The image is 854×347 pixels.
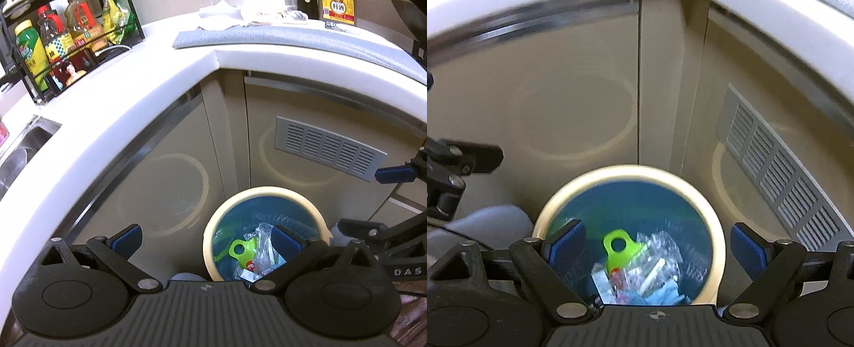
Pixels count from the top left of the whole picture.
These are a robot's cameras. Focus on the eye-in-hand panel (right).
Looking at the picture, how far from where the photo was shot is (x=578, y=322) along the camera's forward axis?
55 mm

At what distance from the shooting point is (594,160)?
440 mm

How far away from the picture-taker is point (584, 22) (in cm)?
27.3

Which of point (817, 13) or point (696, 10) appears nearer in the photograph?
point (817, 13)

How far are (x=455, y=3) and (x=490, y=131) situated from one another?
149 mm

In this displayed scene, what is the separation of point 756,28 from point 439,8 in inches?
12.20

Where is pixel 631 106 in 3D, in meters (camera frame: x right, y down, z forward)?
(-0.013, -0.091, 0.397)

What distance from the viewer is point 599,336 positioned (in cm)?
5.0

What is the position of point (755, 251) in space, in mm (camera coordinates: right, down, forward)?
(39, 27, 94)

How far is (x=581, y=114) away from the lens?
1.191 feet

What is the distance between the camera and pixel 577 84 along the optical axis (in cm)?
32.8

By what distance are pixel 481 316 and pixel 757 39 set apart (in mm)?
283

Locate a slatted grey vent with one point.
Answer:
(778, 177)

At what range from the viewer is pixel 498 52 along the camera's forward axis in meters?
0.252

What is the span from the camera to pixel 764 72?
9.90 inches

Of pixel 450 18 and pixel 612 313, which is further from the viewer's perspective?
pixel 450 18
